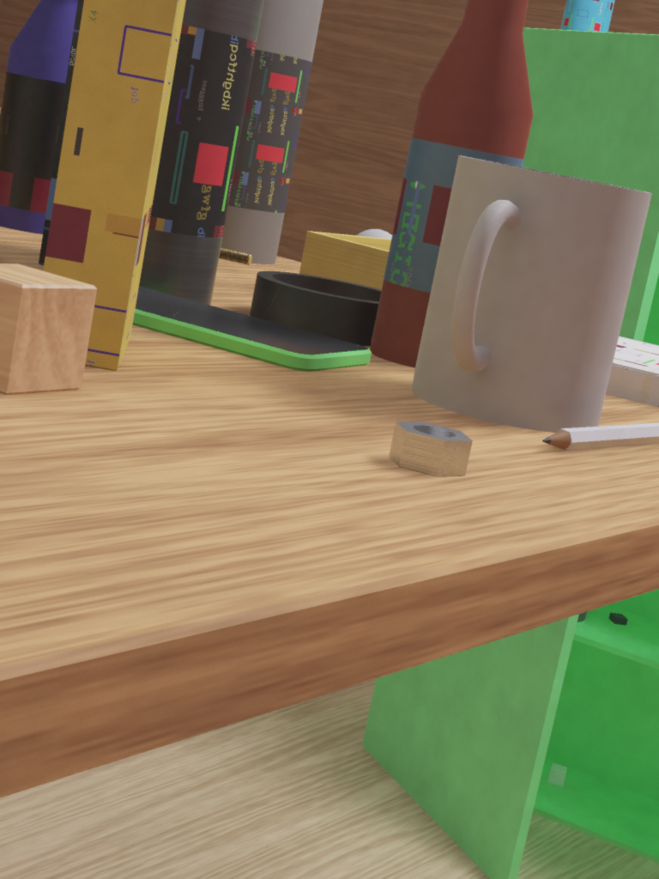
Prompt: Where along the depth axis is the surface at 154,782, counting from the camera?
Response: about 2125 mm

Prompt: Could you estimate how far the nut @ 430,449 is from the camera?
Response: about 551 mm

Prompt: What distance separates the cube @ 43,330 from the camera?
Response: about 554 mm

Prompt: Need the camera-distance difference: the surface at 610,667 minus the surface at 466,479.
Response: about 1837 mm

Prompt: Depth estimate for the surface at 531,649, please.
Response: about 1986 mm

